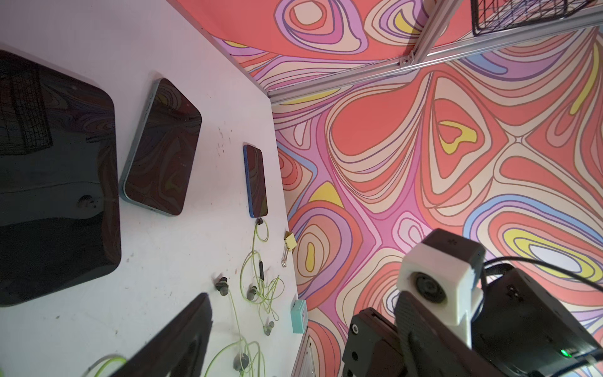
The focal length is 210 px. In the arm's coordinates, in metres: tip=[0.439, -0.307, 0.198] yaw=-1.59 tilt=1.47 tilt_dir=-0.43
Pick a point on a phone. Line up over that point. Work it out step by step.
Phone: at (158, 169)
Going straight down, the gripper lands at: (19, 322)
Offset right in the picture ≈ 0.023 m
Offset up in the picture ≈ 0.138 m
Picture right, in the arm's axes = (cos(yaw), sin(yaw)) = (cos(-1.59), sin(-1.59)) = (-0.019, -1.000)
Picture up, in the arm's axes = (-sin(yaw), cos(yaw)) = (1.000, -0.019)
Move = offset right · picture right + offset up · picture up = 0.023 · (-0.019, -1.000) + 0.138 · (1.000, -0.019) = (0.138, -0.026) m
Goal = tip + move = (0.439, -0.307) + (0.138, -0.026) = (0.577, -0.333) m
Length of the move = √(0.138² + (-0.026)²) = 0.140 m
Lined up to begin with (within 0.02 m)? 0.140 ≥ 0.02, so no
